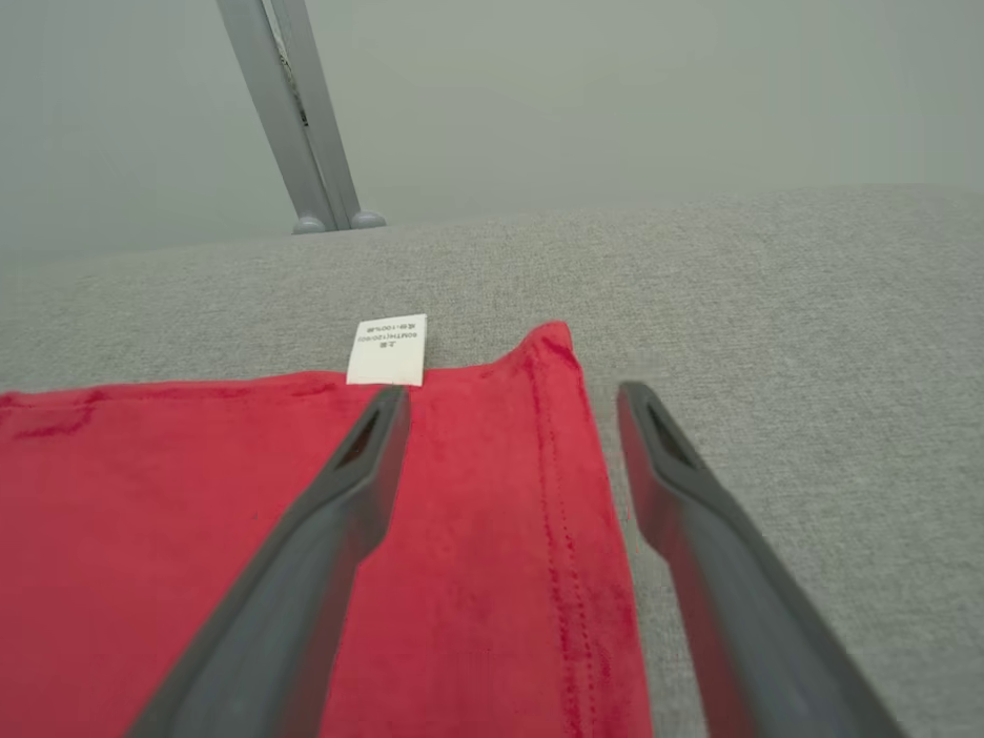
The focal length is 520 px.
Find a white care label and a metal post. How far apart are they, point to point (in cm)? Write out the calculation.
White care label: at (386, 350), depth: about 18.7 cm
Metal post: at (288, 106), depth: about 51.3 cm
Gap across the image: about 29.8 cm
Depth gap = 51.3 - 18.7 = 32.6 cm
Straight-line distance = sqrt(gap across the image^2 + depth gap^2) = sqrt(29.8^2 + 32.6^2) = 44.2 cm
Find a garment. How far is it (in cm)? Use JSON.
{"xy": [83, 528], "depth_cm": 15.3}
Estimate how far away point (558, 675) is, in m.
0.112
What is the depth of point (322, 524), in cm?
7.4
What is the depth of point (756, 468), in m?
0.155
